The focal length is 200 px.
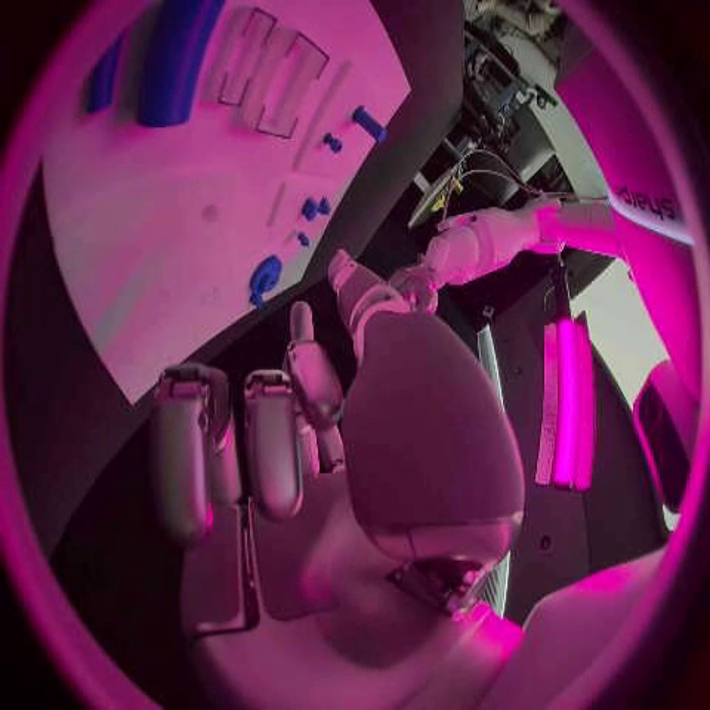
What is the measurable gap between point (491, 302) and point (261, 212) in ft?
10.419

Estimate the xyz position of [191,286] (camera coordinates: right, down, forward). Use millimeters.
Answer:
(-174, -61, 173)

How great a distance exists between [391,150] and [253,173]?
30.8 cm

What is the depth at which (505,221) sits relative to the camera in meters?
0.302

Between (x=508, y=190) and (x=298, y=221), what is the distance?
173.0cm

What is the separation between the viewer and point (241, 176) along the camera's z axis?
0.137 meters

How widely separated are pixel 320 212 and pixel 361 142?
0.355 feet

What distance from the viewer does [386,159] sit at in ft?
1.089

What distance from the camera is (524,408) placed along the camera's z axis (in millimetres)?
1477

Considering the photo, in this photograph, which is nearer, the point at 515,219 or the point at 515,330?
the point at 515,219

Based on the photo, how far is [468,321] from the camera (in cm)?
269.3

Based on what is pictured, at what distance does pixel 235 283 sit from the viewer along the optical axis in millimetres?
245

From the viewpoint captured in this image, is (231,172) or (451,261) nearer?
(231,172)

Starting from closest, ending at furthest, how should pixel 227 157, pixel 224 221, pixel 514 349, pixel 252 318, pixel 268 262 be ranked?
pixel 227 157
pixel 224 221
pixel 268 262
pixel 252 318
pixel 514 349

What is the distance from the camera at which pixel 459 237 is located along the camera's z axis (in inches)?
12.02

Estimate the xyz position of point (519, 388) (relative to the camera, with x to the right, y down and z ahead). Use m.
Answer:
(1.802, 0.281, 1.637)

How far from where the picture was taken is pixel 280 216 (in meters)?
0.227
